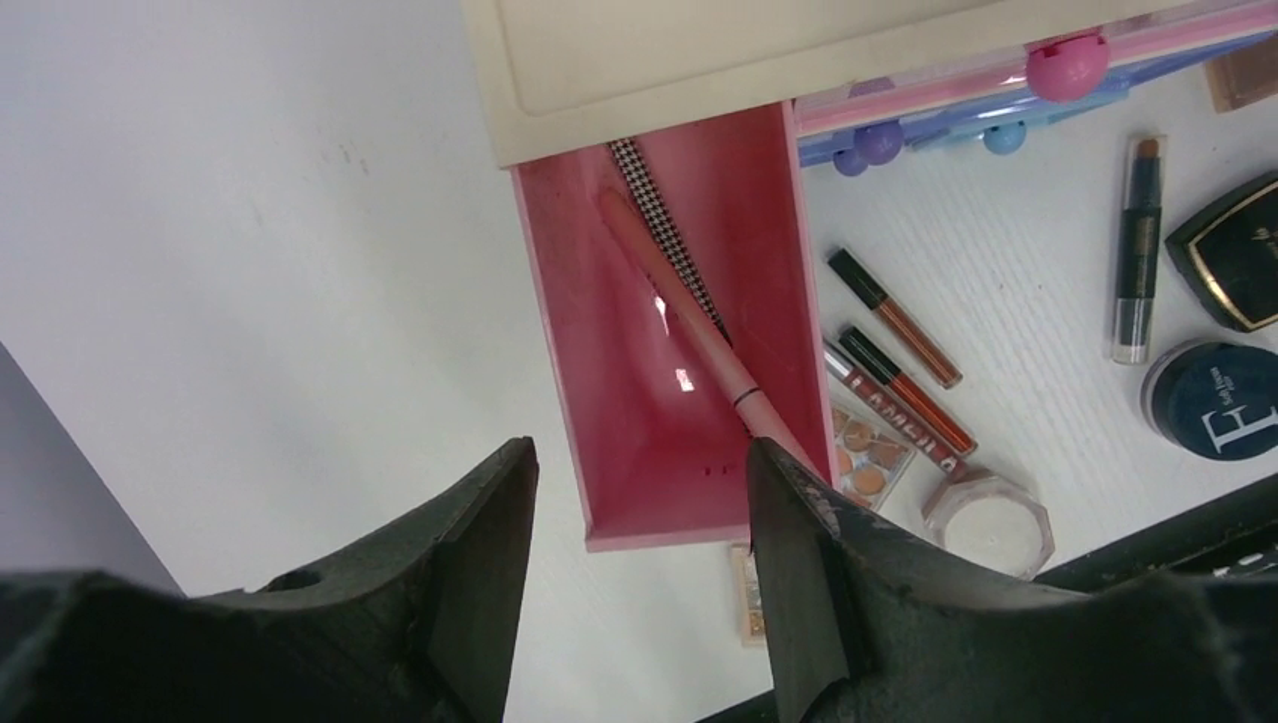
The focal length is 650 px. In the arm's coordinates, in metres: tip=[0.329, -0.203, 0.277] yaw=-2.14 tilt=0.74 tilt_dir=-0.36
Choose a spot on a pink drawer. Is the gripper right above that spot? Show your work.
Pink drawer: at (659, 440)
Spot straight below the gripper: (692, 370)
Gap right in the image ~ -0.012 m
Gap up in the image ~ -0.026 m
Image right, in the arm's axes = (cos(yaw), sin(yaw)) = (cos(-2.14), sin(-2.14)) = (-0.539, -0.842)
Image up, in the arm's axes = (-sin(yaw), cos(yaw)) = (0.842, -0.539)
Move = gap right * image right + gap up * image up = -0.012 * (-0.539, -0.842) + (-0.026) * (0.842, -0.539) = (-0.015, 0.024) m
Target = tip + move = (0.329, -0.203) + (-0.015, 0.024) = (0.314, -0.179) m
Distance to move = sqrt((-0.015)**2 + 0.024**2) = 0.028 m
Lined up (within 0.02 m)? 0.028 >= 0.02, so no
